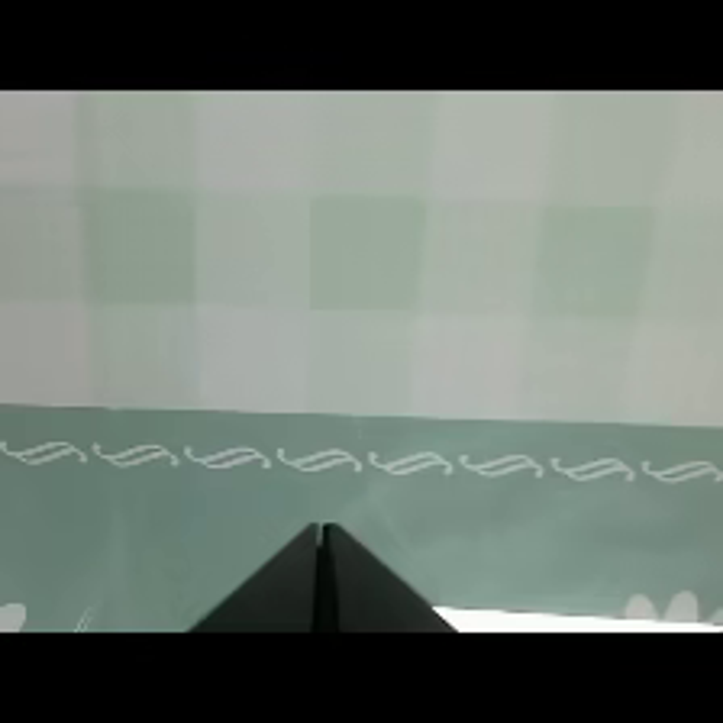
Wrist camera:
pixel <162, 450> z-depth ... 297 millimetres
distance camera to pixel <324, 156> ... 262 millimetres
depth at pixel <346, 611> ... 149 millimetres
pixel <660, 492> depth ... 305 millimetres
straight-line distance pixel <324, 156> to pixel <288, 150> ... 13 millimetres
point-to-point distance pixel <660, 492>–pixel <379, 592> ... 203 millimetres
pixel <288, 150> or pixel <379, 592> farther away ... pixel <288, 150>
pixel <608, 192> range from camera ... 266 millimetres
